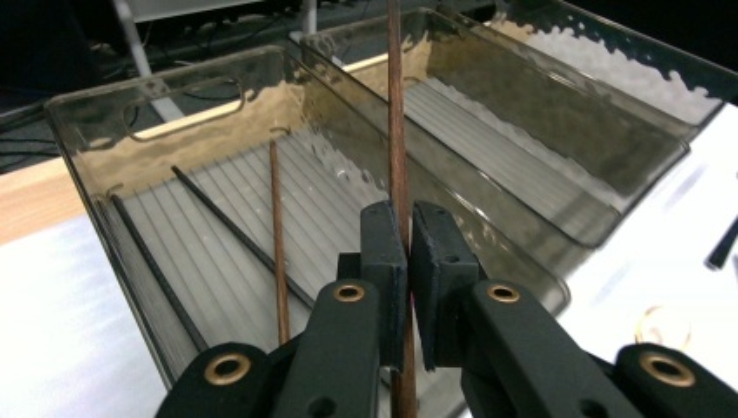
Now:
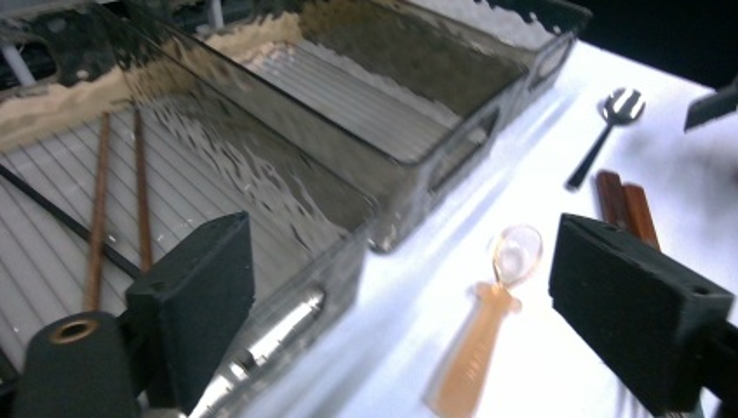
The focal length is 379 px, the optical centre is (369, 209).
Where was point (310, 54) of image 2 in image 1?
[440, 94]
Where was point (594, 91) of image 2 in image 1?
[733, 157]
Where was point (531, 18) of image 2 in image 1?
[672, 76]
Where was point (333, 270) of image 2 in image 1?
hidden
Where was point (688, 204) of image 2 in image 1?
out of view
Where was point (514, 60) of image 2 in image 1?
[671, 133]
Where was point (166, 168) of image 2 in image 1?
[321, 200]
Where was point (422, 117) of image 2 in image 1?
[551, 171]
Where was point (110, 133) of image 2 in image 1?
[272, 160]
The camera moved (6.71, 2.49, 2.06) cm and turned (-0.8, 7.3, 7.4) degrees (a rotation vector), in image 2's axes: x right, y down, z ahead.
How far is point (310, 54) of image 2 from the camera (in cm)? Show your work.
Same point in image 1: (440, 94)
Lens distortion: small
With the camera's turn undone = (440, 94) rotated by (0.8, -7.3, -7.4) degrees = (376, 85)
Disparity in x = 376 - 310 = 66 px
Pixels from centre = 376 - 369 = 7 px
Depth = (focal length · move right - pixels from centre · move ahead) / disparity = (379 · 6.71 - 7 · 2.06) / 66 = (2543.09 - 14.42) / 66 = 2528.67 / 66 = 38.3 cm
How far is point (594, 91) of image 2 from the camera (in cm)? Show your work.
Same point in image 1: (733, 157)
Lens distortion: small
With the camera's turn undone = (733, 157) rotated by (0.8, -7.3, -7.4) degrees = (642, 118)
Disparity in x = 642 - 594 = 48 px
Pixels from centre = 642 - 369 = 273 px
Depth = (focal length · move right - pixels from centre · move ahead) / disparity = (379 · 6.71 - 273 · 2.06) / 48 = (2543.09 - 562.38) / 48 = 1980.71 / 48 = 41.3 cm
